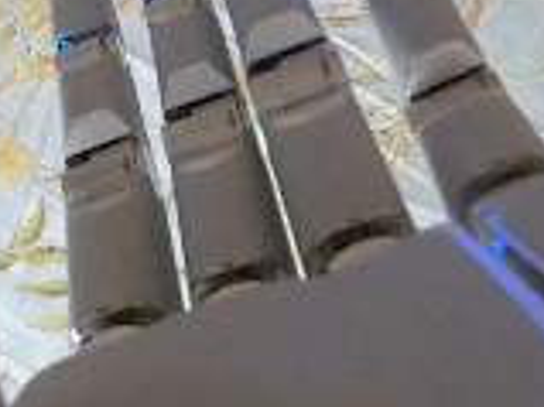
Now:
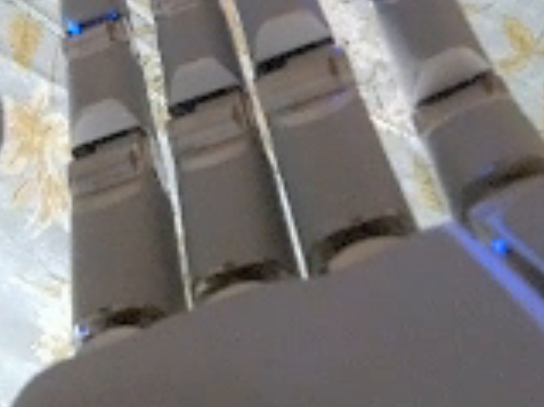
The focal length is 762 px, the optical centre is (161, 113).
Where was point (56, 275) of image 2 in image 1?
hidden
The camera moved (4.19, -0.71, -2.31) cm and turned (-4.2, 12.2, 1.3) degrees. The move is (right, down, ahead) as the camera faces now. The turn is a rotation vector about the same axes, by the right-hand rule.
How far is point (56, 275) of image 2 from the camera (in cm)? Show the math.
In image 1: hidden, so can't triangulate
Depth ~ 60.7 cm
